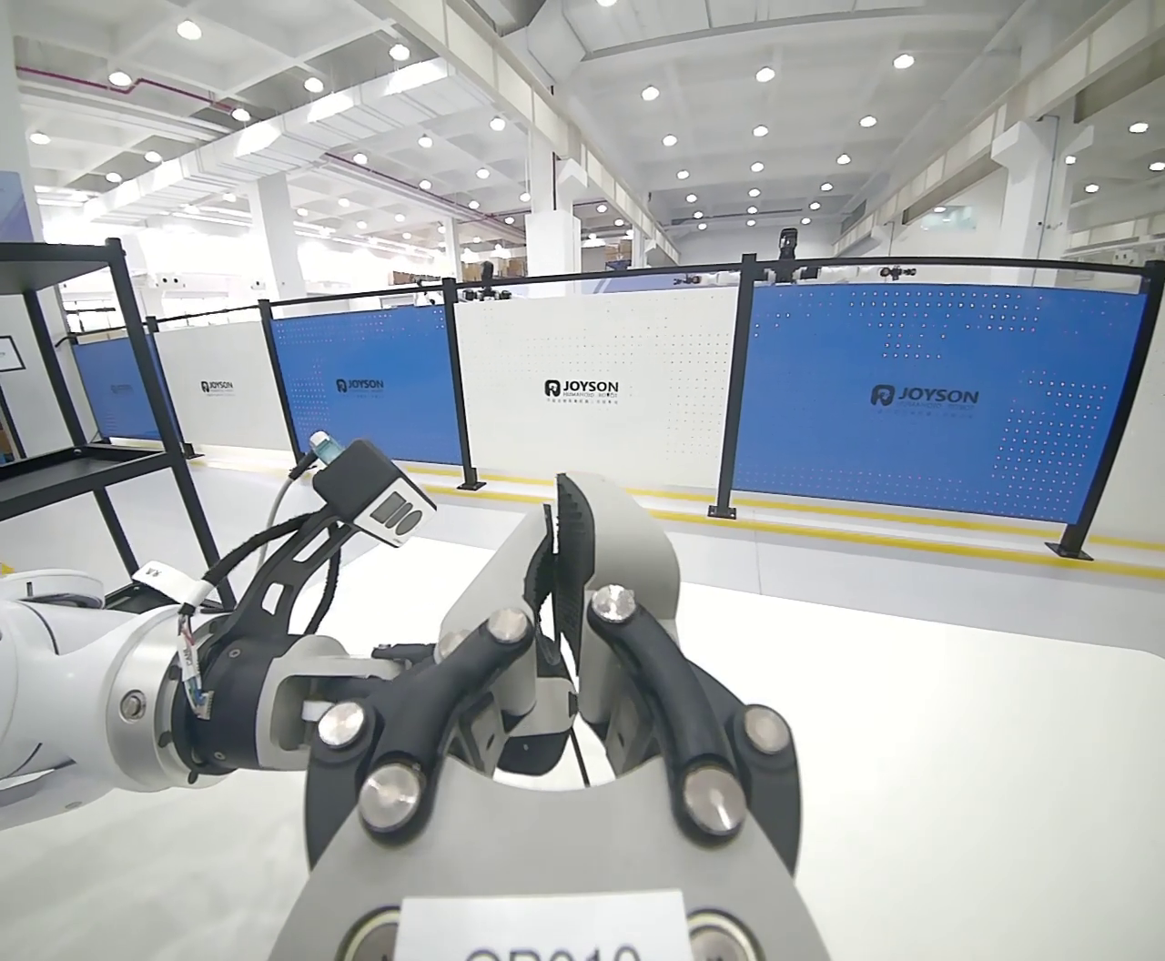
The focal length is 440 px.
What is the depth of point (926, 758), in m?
0.33
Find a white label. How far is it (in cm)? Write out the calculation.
Position in the image: (644, 925)
Edges: (400, 925), (686, 925)
Size in the image = 686 − 400 = 286 px
Physical size ≈ 3.1 cm
Depth = focal length × physical size / size in the image = 440 × 3.1 / 286 = 4.8 cm
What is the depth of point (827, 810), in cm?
30.4
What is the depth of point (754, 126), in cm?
461.3
